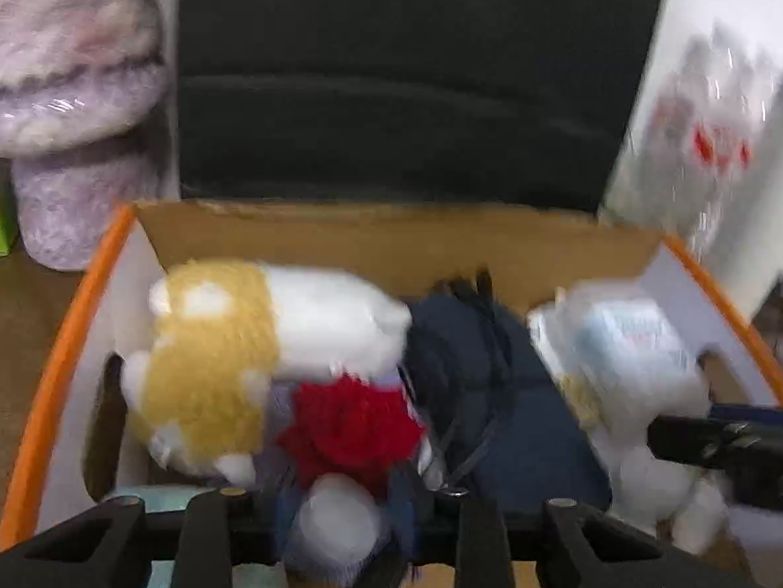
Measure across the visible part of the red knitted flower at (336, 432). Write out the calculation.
Real size ≈ 5.4 cm
Opposite edges: (286, 426), (421, 444)
Apparent size = sqrt((421 - 286)^2 + (444 - 426)^2) = 136 px
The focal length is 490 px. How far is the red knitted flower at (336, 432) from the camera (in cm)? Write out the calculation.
Distance = focal length * real size / apparent size = 490 * 5.4 / 136 = 19.5 cm
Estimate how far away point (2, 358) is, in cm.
23.7
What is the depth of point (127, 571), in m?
0.074
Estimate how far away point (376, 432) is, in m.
0.186
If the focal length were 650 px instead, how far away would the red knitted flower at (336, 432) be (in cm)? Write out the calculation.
Distance = focal length * real size / apparent size = 650 * 5.4 / 136 = 25.8 cm
